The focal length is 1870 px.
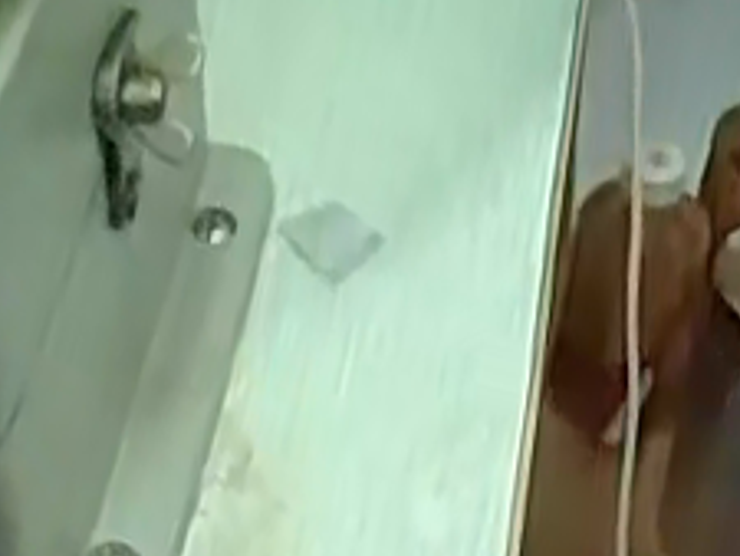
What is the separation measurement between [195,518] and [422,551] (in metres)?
0.060

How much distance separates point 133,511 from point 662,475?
0.445 metres

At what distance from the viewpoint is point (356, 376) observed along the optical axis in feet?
1.708

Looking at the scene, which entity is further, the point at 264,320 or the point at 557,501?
the point at 557,501

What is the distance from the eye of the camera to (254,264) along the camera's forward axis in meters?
0.540

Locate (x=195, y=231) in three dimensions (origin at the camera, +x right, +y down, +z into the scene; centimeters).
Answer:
(-5.0, -1.3, 54.1)

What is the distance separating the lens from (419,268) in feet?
1.823

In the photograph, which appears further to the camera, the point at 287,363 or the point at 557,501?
the point at 557,501

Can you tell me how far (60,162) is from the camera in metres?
0.414

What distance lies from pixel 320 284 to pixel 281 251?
0.050ft

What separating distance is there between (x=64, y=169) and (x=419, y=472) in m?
0.141

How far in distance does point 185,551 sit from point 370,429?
6.4cm

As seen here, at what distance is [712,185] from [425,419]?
452mm

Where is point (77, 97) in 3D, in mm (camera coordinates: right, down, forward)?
(-64, -39, 407)

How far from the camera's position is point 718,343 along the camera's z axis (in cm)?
81.4

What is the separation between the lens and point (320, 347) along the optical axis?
52.8cm

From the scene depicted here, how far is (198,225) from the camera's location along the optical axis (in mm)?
542

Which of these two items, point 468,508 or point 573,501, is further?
point 573,501

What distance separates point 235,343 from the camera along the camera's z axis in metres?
0.522

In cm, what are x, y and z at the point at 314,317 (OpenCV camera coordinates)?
(-1.6, 1.1, 53.7)

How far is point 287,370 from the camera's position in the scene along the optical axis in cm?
52.0
